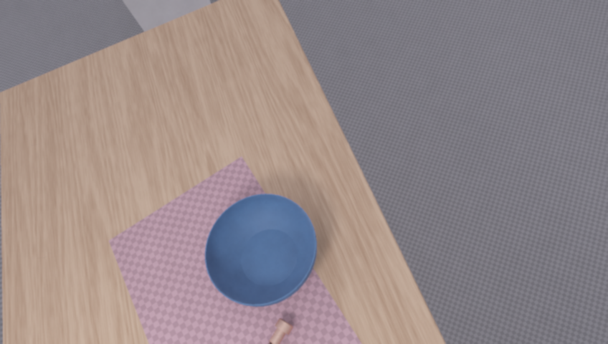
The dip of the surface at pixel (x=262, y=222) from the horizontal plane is 34°.
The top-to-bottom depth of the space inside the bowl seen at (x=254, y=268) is 5.6 cm.
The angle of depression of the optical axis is 61°.
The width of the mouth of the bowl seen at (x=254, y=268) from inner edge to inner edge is 17.0 cm.
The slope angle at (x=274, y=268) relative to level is 0°.
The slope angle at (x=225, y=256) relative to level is 43°.
